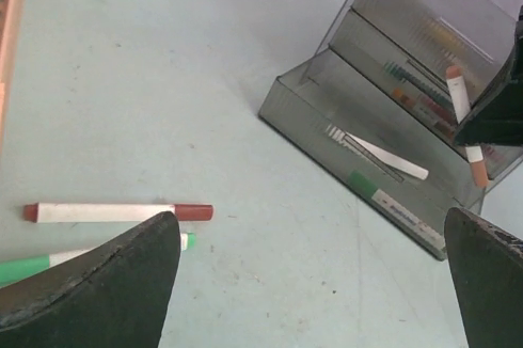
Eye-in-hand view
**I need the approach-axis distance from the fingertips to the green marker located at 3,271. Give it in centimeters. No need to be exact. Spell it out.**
Three centimetres.

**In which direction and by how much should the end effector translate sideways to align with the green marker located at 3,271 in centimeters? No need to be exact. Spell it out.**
Left: seventeen centimetres.

